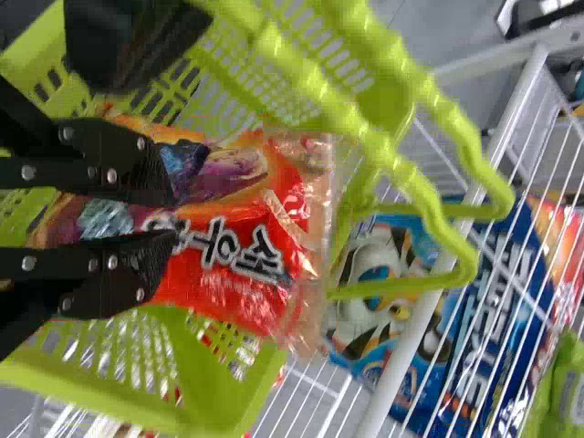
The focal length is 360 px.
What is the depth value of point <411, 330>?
8.6 inches
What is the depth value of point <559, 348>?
12.1 inches
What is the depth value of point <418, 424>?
13.5 inches
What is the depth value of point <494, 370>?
13.3 inches
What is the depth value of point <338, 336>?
16.6 inches
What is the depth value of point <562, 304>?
13.8 inches
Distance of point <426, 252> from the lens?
16.0 inches
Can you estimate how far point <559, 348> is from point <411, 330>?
7.3 inches
